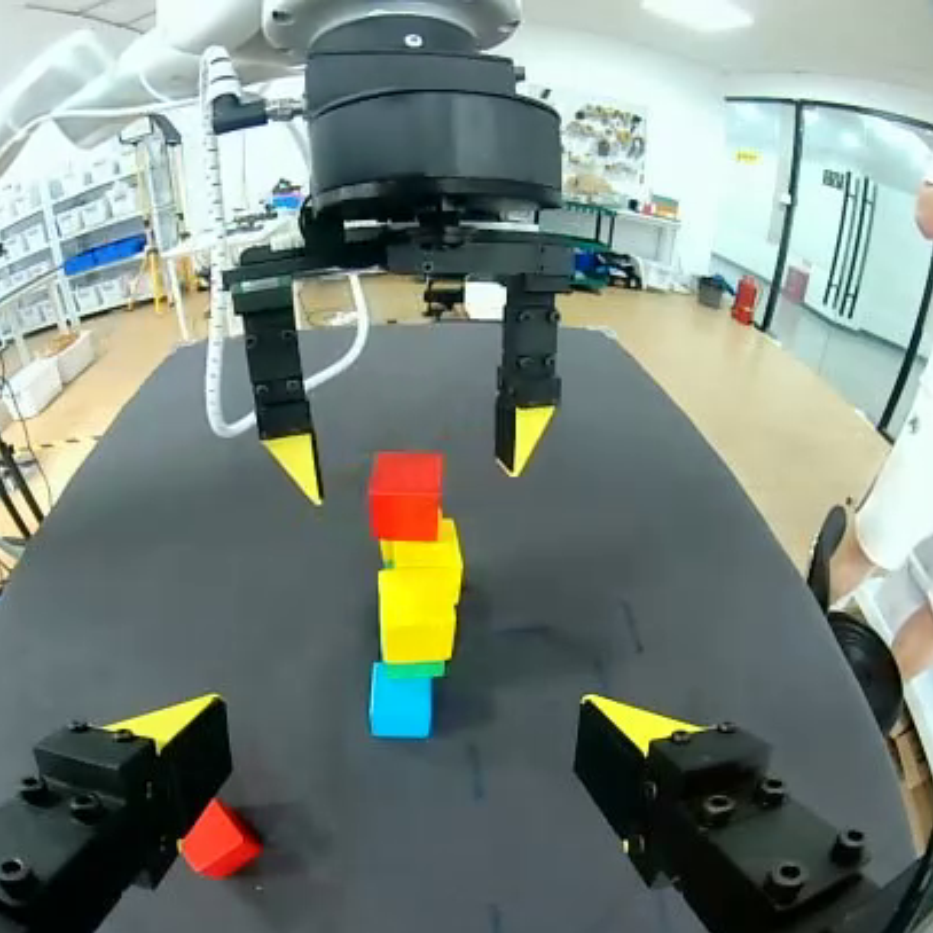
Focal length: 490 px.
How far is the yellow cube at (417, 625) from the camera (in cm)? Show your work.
Actual size ≈ 3.8 cm
Edges: (417, 571), (417, 661)
Apparent size = 661 − 571 = 90 px
Distance from the camera = focal length × actual size ÷ apparent size = 490 × 3.8 ÷ 90 = 20.7 cm
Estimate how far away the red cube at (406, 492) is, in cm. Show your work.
Actual size ≈ 3.9 cm
Edges: (406, 452), (406, 539)
Apparent size = 539 − 452 = 87 px
Distance from the camera = focal length × actual size ÷ apparent size = 490 × 3.9 ÷ 87 = 22.0 cm
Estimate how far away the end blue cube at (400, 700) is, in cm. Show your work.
Actual size ≈ 3.0 cm
Edges: (370, 700), (432, 700)
Apparent size = 432 − 370 = 62 px
Distance from the camera = focal length × actual size ÷ apparent size = 490 × 3.0 ÷ 62 = 23.7 cm
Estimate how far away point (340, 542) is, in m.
0.348
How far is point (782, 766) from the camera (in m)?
0.206
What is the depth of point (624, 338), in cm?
270.6
